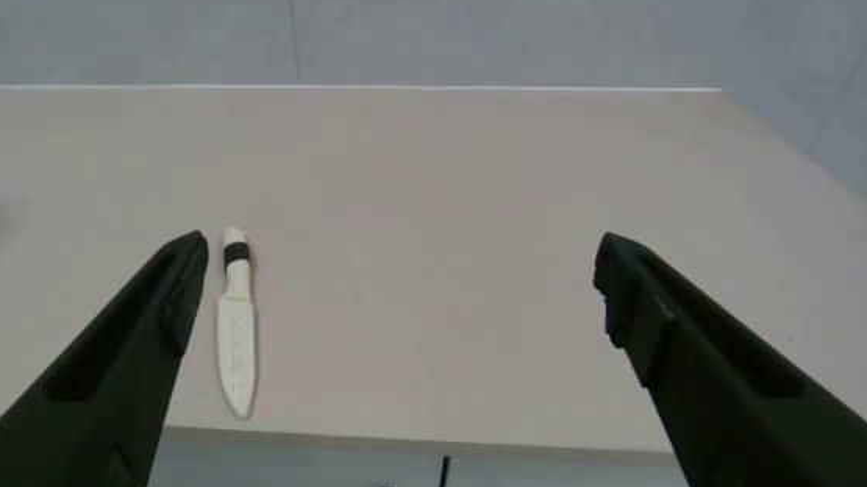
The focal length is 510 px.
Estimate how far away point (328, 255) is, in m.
0.435
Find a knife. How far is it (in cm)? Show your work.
Location: (236, 325)
Edge pixels: (215, 324), (254, 322)
Size in the image = sqrt((254 - 215)^2 + (324 - 322)^2) = 39 px
Actual size: about 2.9 cm
Depth = focal length * actual size / size in the image = 510 * 2.9 / 39 = 37.9 cm
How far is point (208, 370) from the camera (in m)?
0.348
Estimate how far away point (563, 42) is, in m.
0.672
